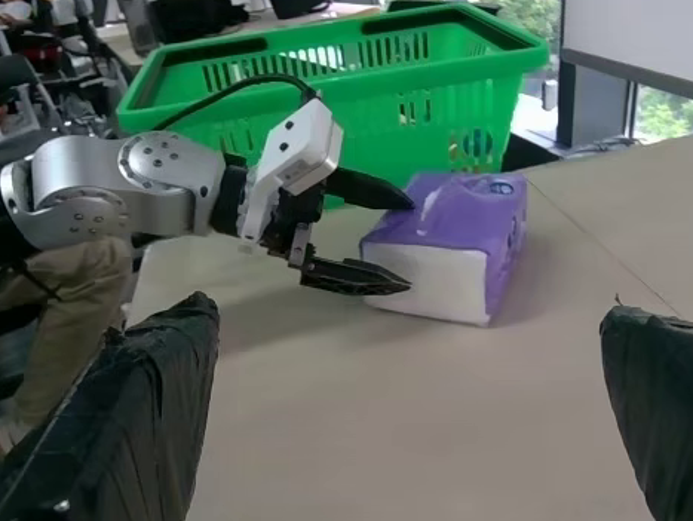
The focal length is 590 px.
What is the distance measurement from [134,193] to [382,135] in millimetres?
278

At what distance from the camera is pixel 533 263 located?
44.4cm

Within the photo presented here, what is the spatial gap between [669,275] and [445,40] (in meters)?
0.484

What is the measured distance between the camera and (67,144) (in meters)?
0.356

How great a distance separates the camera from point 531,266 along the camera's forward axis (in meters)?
0.440

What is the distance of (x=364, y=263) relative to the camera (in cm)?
37.9

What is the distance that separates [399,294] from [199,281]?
0.187 meters

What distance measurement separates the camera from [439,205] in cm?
39.4

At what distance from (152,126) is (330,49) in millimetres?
347

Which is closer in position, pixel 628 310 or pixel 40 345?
pixel 628 310

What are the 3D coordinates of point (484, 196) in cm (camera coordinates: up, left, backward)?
(4.4, -9.5, -40.2)

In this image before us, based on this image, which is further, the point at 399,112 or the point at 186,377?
the point at 399,112

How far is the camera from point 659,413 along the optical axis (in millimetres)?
81

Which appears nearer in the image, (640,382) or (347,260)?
(640,382)

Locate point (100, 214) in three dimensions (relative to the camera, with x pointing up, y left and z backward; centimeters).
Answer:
(2.7, 14.8, -35.0)

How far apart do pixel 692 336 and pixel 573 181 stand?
504 millimetres

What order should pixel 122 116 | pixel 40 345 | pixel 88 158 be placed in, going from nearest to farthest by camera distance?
1. pixel 88 158
2. pixel 122 116
3. pixel 40 345

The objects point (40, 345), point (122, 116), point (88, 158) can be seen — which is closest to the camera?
point (88, 158)

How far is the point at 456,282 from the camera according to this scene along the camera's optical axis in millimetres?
369

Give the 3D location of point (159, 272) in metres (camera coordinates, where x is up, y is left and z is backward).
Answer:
(-0.011, 0.167, -0.520)

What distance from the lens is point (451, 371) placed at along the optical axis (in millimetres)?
358

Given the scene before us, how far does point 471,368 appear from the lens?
0.357m

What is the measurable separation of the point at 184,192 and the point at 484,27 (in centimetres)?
46.0
